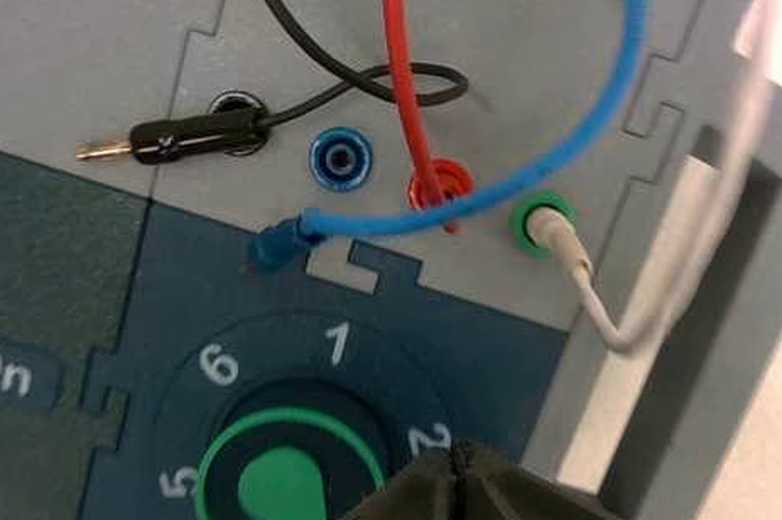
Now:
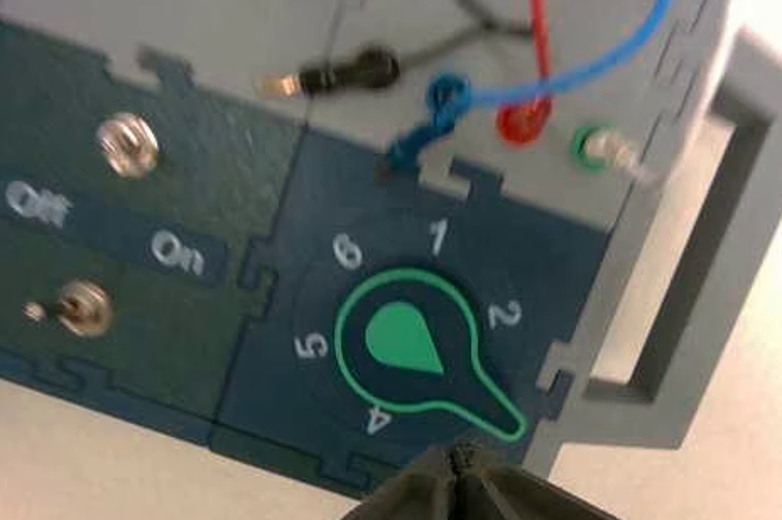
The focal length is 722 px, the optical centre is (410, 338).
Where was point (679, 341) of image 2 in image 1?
[658, 466]
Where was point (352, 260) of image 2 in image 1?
[226, 376]
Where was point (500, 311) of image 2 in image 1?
[423, 435]
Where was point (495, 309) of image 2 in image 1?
[417, 433]
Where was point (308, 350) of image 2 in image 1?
[177, 487]
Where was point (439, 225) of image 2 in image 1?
[338, 329]
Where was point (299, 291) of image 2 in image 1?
[160, 414]
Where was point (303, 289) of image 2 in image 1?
[165, 412]
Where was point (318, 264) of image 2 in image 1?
[182, 381]
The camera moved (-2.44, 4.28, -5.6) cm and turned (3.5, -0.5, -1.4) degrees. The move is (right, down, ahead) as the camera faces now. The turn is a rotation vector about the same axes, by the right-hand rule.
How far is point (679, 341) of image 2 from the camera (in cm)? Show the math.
In image 1: (658, 466)
Lens distortion: small
With the camera's turn undone = (658, 466) rotated by (-3.5, 0.5, 1.4) degrees = (665, 519)
Shift in y = 519 − 341 = 178 px
Pixels from centre = 519 − 338 = 181 px
Depth = (focal length × move down − pixels from centre × move ahead) ÷ shift = (722 × 4.28 − 181 × (-5.6)) ÷ 178 = (3090.16 − (-1013.6)) ÷ 178 = 4103.76 ÷ 178 = 23.1 cm
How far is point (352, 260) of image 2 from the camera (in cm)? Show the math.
In image 1: (226, 376)
Lens distortion: small
With the camera's turn undone = (226, 376) rotated by (-3.5, 0.5, 1.4) degrees = (230, 416)
Shift in y = 416 − 260 = 156 px
Pixels from centre = 416 − 338 = 78 px
Depth = (focal length × move down − pixels from centre × move ahead) ÷ shift = (722 × 4.28 − 78 × (-5.6)) ÷ 156 = (3090.16 − (-436.8)) ÷ 156 = 3526.96 ÷ 156 = 22.6 cm
